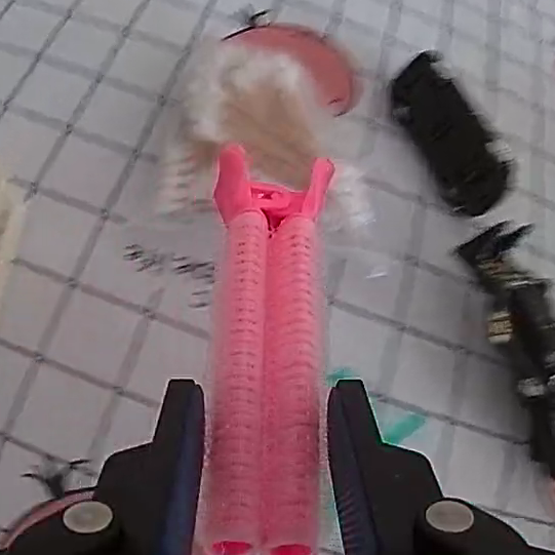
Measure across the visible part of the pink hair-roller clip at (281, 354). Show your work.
Real span ~ 2.3 cm
Opposite edges: (214, 352), (322, 356)
Apparent span = sqrt((322 - 214)**2 + (356 - 352)**2) = 108 px
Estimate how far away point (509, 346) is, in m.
0.210
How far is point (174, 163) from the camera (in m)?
0.224
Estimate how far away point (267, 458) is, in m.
0.121
